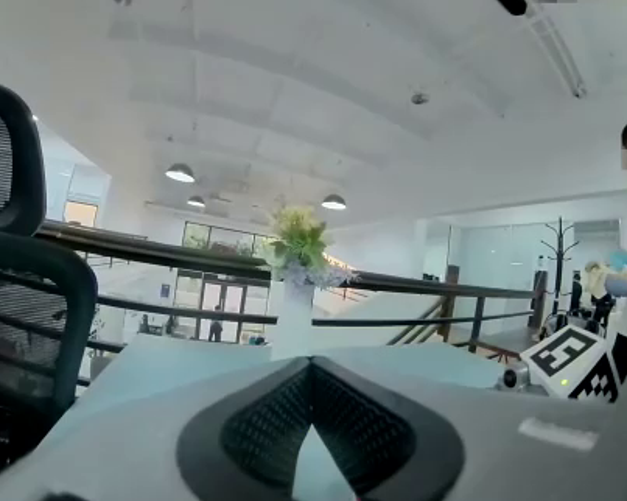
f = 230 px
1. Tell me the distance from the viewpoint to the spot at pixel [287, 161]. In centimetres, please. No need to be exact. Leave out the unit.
517
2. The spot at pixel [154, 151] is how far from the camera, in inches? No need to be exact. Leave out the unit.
177
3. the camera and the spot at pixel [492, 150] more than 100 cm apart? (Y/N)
Y
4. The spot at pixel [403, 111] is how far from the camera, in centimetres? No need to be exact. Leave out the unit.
333
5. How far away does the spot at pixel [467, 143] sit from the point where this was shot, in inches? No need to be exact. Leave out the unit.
131
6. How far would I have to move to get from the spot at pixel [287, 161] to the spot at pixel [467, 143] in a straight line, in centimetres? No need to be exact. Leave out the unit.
368
